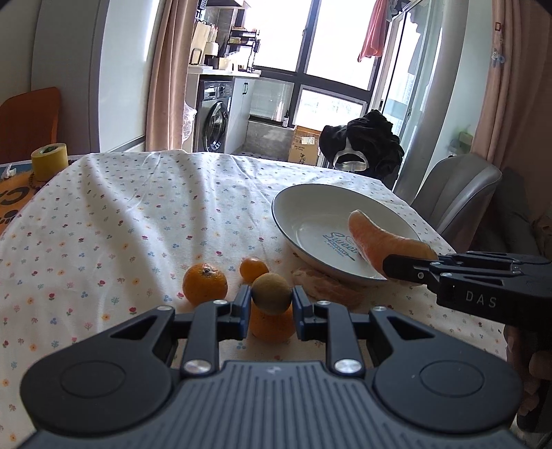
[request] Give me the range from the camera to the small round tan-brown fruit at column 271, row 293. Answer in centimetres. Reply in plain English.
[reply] The small round tan-brown fruit at column 271, row 293 sits 13.8 centimetres from the camera.
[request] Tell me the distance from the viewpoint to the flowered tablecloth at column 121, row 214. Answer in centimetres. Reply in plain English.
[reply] The z-distance from the camera to the flowered tablecloth at column 121, row 214 is 27.3 centimetres.
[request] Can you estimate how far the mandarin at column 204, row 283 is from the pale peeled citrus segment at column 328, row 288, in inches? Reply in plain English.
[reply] The distance of the pale peeled citrus segment at column 328, row 288 from the mandarin at column 204, row 283 is about 4.3 inches.
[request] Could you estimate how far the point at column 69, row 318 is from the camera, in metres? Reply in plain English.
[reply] In camera coordinates, the point at column 69, row 318 has a depth of 0.160 metres.
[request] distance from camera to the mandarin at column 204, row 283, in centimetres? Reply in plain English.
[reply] The mandarin at column 204, row 283 is at a depth of 20.1 centimetres.
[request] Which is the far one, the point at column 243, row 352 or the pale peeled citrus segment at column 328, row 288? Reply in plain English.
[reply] In this photo, of the point at column 243, row 352 and the pale peeled citrus segment at column 328, row 288, the more distant one is the pale peeled citrus segment at column 328, row 288.
